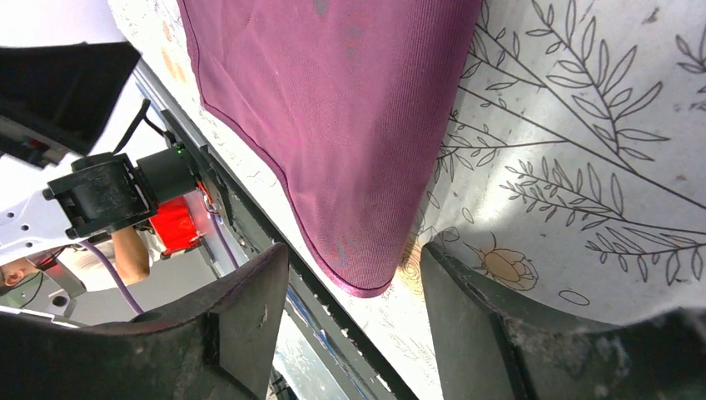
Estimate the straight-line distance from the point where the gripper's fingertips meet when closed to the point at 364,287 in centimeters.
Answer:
2.5

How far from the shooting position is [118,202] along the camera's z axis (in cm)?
39.9

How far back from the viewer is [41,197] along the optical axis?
0.371 metres

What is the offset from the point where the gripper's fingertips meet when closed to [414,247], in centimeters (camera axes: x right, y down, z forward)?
(2.6, 0.1, 1.0)

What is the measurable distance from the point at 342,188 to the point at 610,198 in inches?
3.62

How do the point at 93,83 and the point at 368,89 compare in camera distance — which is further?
the point at 93,83

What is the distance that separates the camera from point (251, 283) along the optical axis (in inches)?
3.83

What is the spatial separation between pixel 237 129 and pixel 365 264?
15.4 centimetres

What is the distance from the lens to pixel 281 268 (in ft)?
0.433

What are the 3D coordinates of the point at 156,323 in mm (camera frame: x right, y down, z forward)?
(-37, 22, 66)

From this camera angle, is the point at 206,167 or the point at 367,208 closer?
the point at 367,208

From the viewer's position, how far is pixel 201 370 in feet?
0.218

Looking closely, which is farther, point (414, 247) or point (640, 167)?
point (414, 247)

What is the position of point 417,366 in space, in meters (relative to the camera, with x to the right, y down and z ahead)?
(0.036, 0.095, 0.211)

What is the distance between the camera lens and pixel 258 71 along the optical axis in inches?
7.56

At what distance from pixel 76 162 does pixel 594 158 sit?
0.469m

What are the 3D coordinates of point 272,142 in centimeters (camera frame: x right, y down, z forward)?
(-5.0, -3.7, 21.7)

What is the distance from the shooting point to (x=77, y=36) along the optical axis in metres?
0.562

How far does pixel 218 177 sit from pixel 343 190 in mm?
304

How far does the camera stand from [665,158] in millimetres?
72

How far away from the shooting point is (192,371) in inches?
2.48

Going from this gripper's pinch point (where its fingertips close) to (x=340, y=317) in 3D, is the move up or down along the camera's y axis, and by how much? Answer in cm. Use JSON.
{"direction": "down", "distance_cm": 7.4}

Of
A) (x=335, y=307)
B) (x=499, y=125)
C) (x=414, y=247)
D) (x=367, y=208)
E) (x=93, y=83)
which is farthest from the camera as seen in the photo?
(x=335, y=307)

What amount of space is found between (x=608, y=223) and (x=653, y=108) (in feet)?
0.095

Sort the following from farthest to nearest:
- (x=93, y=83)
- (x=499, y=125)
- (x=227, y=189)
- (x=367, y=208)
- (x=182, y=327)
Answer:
1. (x=227, y=189)
2. (x=93, y=83)
3. (x=367, y=208)
4. (x=499, y=125)
5. (x=182, y=327)

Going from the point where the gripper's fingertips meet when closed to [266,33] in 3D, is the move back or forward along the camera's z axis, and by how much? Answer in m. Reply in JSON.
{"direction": "forward", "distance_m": 0.018}

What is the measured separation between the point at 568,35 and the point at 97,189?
454 mm
